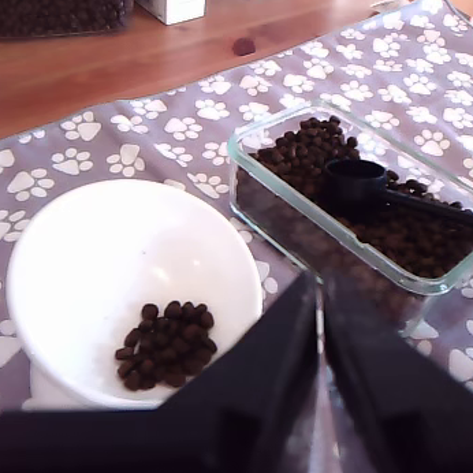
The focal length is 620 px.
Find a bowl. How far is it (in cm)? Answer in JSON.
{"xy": [114, 248], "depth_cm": 35.3}
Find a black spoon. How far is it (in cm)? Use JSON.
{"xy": [353, 181], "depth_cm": 43.7}
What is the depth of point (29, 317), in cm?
28.5
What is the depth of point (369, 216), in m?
0.438
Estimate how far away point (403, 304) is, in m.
0.377
